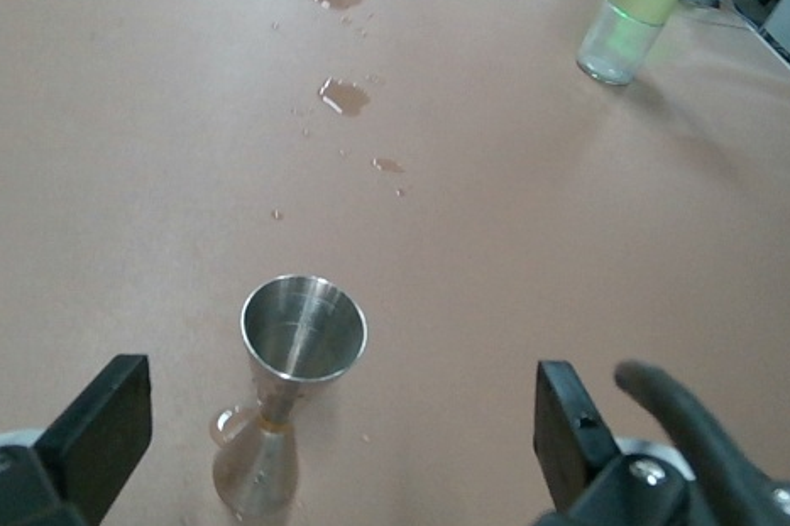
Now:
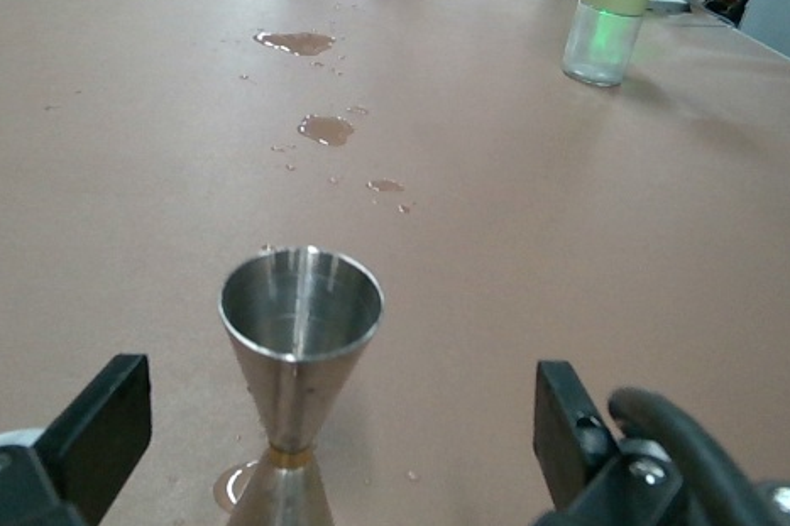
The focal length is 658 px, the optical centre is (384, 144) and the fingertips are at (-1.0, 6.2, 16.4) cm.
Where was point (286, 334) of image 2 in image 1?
[288, 336]
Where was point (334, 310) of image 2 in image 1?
[329, 327]
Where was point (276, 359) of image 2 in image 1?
[274, 373]
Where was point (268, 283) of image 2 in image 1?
[279, 298]
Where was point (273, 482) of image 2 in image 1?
[258, 436]
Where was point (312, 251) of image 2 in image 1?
[321, 281]
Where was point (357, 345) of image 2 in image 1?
[343, 371]
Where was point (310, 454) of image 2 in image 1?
[290, 424]
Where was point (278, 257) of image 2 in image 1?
[291, 281]
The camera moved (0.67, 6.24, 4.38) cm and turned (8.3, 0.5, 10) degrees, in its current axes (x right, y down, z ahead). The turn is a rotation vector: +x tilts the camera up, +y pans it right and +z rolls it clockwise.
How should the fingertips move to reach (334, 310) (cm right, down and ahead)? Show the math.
Match in image 1: (329, 327)
Lens distortion: small
Corrected for the turn = (329, 327) rotated by (-8.3, -0.5, -10) degrees = (363, 442)
Shift in y = 442 - 310 = 132 px
Pixels from centre = 442 - 144 = 298 px
Depth = (focal length * move down - pixels from centre * move ahead) / shift = (658 * 6.24 - 298 * 4.38) / 132 = (4105.92 - 1305.24) / 132 = 2800.68 / 132 = 21.2 cm
Right of the camera = (x - centre x) * depth / focal length = (334 - 384) * 21.2 / 658 = -1.6 cm
Down from the camera = (y - centre y) * depth / focal length = (310 - 144) * 21.2 / 658 = 5.3 cm
From the fingertips = (right, down, depth) - fingertips = (-1.6, 5.3, 21.2) - (-1.0, 6.2, 16.4) = (-0.6, -0.9, 4.8) cm
Between the fingers? no
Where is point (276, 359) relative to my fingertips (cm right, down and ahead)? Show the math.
Match in image 1: (274, 373)
Lens distortion: small
Corrected for the turn = (274, 373) rotated by (-8.3, -0.5, -10) degrees = (314, 504)
Shift in y = 504 - 359 = 145 px
Pixels from centre = 504 - 144 = 360 px
Depth = (focal length * move down - pixels from centre * move ahead) / shift = (658 * 6.24 - 360 * 4.38) / 145 = (4105.92 - 1576.8) / 145 = 2529.12 / 145 = 17.4 cm
Right of the camera = (x - centre x) * depth / focal length = (276 - 384) * 17.4 / 658 = -2.9 cm
Down from the camera = (y - centre y) * depth / focal length = (359 - 144) * 17.4 / 658 = 5.7 cm
From the fingertips = (right, down, depth) - fingertips = (-2.9, 5.7, 17.4) - (-1.0, 6.2, 16.4) = (-1.9, -0.5, 1.0) cm
Between the fingers? maybe
